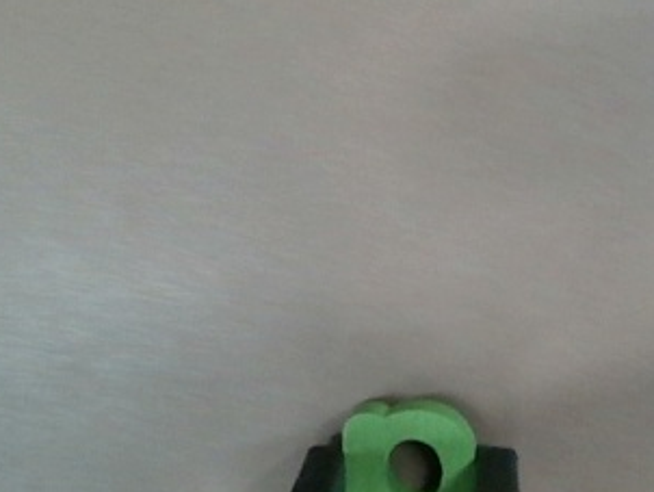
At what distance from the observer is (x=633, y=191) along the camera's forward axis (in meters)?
0.15

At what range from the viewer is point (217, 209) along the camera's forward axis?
6.46 inches

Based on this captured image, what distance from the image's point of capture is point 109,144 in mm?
167

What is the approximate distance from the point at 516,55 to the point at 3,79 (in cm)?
9.8

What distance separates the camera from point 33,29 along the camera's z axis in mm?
169

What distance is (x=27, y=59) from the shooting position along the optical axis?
16.9cm

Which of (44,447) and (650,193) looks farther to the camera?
(44,447)

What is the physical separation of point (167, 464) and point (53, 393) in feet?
0.09

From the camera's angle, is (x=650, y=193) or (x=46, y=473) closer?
(x=650, y=193)

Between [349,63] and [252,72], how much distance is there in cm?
1.9

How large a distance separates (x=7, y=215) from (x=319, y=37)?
69 mm

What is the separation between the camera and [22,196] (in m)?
0.17

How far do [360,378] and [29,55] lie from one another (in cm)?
8.8

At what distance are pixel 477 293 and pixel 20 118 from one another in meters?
0.09

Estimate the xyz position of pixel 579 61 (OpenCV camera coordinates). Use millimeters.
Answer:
(47, -34, 150)

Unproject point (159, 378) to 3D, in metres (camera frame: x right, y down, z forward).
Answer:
(-0.031, 0.025, 0.168)

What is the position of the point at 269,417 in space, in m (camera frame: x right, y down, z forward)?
(-0.010, 0.032, 0.165)

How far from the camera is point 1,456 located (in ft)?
0.57

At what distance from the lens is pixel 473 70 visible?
154 millimetres

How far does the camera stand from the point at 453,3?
15.4cm
